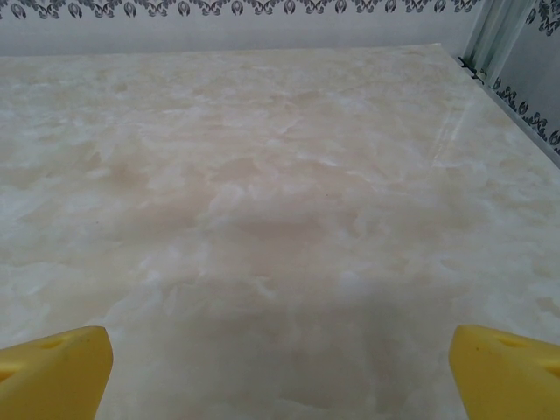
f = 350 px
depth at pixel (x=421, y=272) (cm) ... 20.3
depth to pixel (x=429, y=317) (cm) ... 18.4
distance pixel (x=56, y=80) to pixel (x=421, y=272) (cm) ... 39.2
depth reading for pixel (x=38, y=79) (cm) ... 35.6
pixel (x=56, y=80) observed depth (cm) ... 35.5
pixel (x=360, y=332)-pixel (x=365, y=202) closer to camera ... pixel (x=360, y=332)
